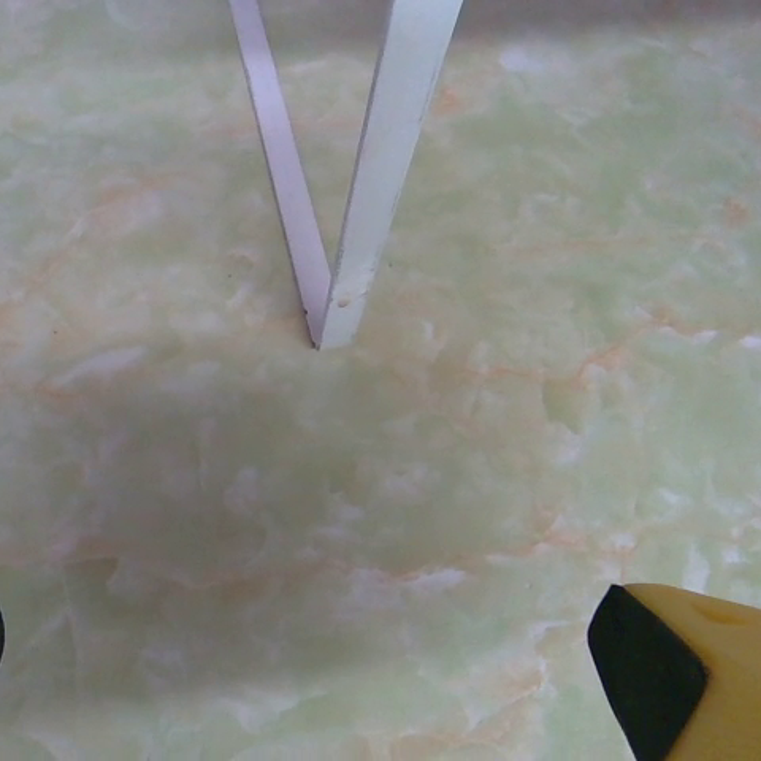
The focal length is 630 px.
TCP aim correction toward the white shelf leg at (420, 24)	Right by 18 millimetres, up by 74 millimetres.
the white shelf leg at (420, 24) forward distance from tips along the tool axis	45 millimetres.
